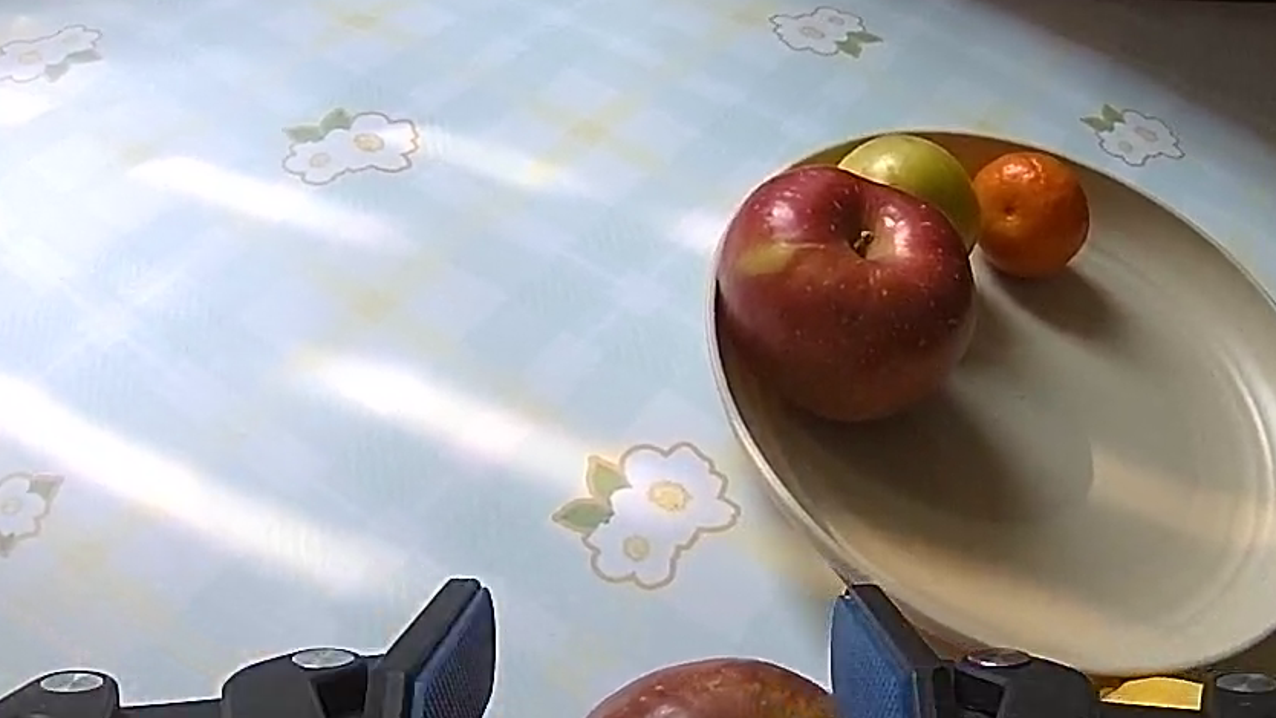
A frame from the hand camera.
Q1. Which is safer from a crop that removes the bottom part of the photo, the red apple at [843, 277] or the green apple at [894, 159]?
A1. the green apple

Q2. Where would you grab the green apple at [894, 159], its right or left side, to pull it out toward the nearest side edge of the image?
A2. right

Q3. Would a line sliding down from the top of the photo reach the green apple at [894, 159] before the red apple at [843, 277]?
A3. yes

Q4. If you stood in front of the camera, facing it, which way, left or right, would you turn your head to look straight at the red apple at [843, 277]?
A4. left

